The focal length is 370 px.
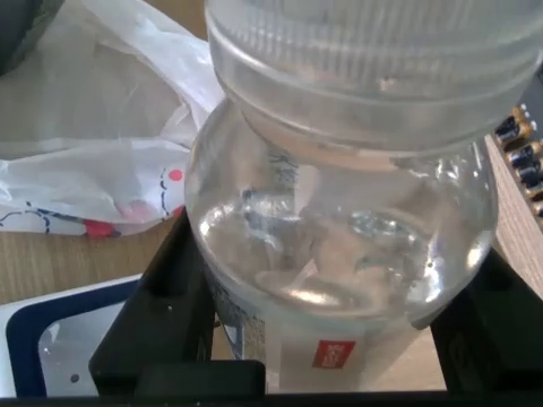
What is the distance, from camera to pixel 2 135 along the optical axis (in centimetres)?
27.1

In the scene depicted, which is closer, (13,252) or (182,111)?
(13,252)

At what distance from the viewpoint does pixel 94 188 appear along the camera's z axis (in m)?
0.275

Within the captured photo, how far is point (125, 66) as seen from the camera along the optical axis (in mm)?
363

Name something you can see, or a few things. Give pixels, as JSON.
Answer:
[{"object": "clear bottle", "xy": [348, 260]}, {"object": "label", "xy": [335, 356]}]

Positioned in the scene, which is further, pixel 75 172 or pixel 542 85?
pixel 542 85

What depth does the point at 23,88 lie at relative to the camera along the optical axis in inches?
11.81

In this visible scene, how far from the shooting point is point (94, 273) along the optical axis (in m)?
0.278

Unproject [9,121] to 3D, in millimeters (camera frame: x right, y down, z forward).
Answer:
(-198, -62, 279)

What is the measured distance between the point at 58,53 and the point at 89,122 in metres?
0.074

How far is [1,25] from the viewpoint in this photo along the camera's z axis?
0.255 metres

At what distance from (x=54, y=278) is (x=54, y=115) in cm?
13.6

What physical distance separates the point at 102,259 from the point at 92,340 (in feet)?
0.317

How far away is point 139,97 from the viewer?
0.359m

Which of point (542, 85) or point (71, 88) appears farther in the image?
point (542, 85)

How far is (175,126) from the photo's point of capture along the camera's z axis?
0.337 m

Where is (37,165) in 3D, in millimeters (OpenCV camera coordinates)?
(-149, -24, 235)

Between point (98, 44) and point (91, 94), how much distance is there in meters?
0.055
